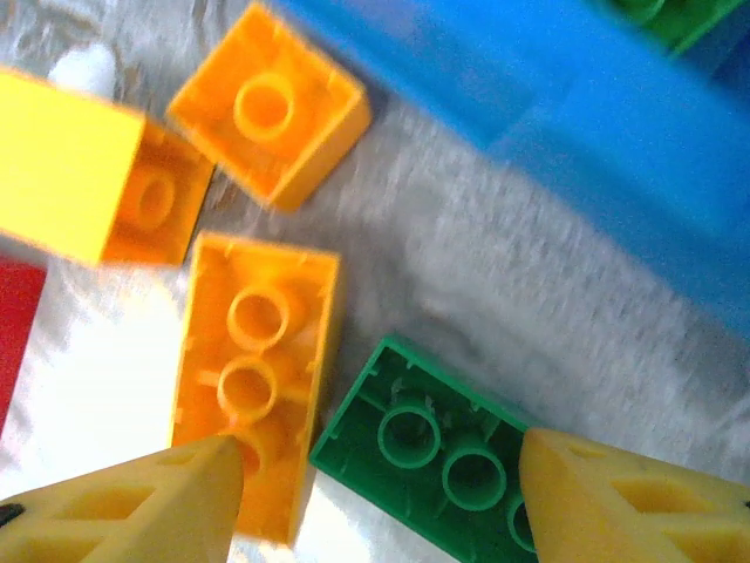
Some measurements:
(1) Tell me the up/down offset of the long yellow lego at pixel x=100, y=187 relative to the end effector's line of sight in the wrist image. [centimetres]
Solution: You need 5.0 centimetres up.
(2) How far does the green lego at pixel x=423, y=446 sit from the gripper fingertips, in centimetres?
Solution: The green lego at pixel x=423, y=446 is 1.5 centimetres away.
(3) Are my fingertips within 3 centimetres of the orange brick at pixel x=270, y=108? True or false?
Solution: False.
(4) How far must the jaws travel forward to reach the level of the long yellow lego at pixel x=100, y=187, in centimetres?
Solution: Around 2.1 centimetres forward.
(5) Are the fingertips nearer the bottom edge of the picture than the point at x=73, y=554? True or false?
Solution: False.
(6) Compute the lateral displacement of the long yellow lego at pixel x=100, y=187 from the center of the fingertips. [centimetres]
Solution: Just about 5.6 centimetres left.
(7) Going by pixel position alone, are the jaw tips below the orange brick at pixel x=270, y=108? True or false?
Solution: True.
